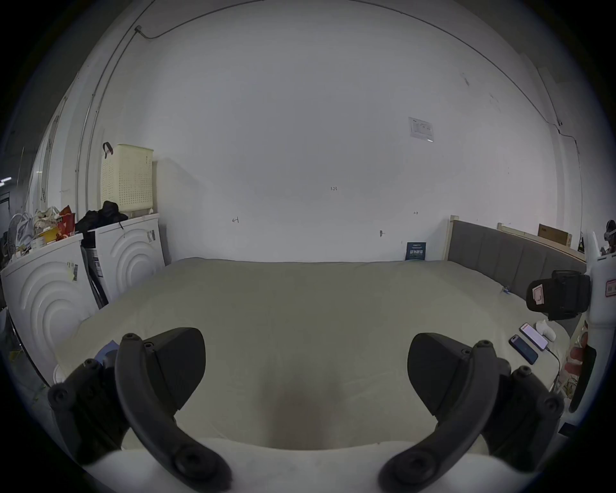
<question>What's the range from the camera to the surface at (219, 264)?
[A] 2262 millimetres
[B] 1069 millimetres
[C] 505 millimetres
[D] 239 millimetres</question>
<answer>B</answer>
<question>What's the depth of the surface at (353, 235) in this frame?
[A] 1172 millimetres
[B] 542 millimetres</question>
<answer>A</answer>
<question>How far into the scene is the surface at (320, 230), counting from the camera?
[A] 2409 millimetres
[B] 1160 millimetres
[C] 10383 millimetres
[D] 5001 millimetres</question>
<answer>B</answer>
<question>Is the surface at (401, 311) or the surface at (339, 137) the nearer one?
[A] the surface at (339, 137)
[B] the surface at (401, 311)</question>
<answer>B</answer>
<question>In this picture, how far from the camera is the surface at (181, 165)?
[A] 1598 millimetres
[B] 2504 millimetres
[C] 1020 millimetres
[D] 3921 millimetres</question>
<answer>C</answer>
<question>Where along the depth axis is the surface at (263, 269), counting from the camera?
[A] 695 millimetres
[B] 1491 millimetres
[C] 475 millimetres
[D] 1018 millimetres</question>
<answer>D</answer>
